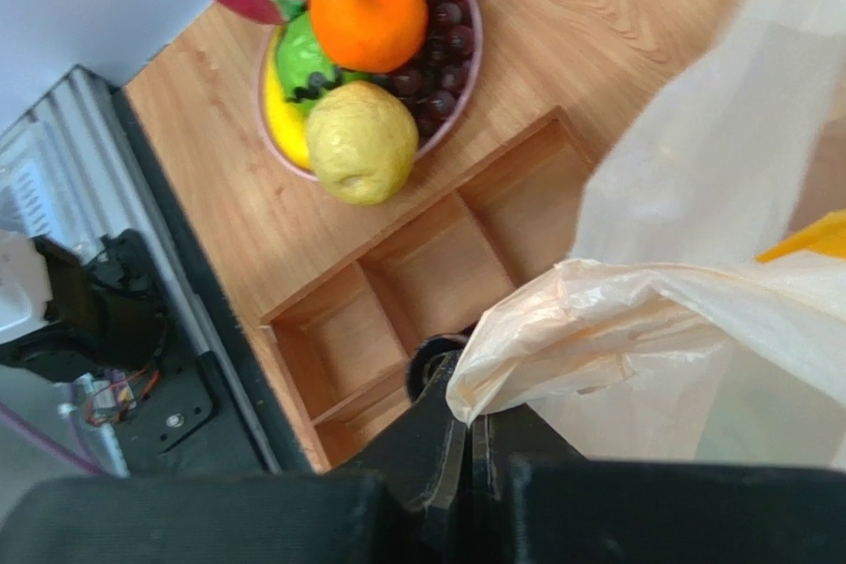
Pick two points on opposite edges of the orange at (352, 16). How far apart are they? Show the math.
True size ≈ 7.4 cm
Endpoints: (310, 16), (428, 16)
Apparent size = 428 - 310 = 118 px
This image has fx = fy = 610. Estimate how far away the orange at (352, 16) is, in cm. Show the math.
Distance from the camera = focal length · true size / apparent size = 610 · 7.4 / 118 = 38.3 cm
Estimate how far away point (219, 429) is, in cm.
48.4
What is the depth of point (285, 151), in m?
0.468
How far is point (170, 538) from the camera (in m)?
0.032
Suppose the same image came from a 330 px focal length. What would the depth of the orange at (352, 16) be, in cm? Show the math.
Distance from the camera = focal length · true size / apparent size = 330 · 7.4 / 118 = 20.7 cm
